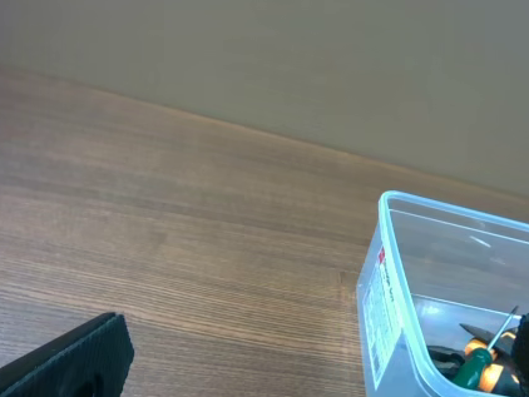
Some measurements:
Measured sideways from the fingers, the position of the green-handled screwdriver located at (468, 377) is 0.103 m to the right.
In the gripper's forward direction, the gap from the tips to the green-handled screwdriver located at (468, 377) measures 0.133 m.
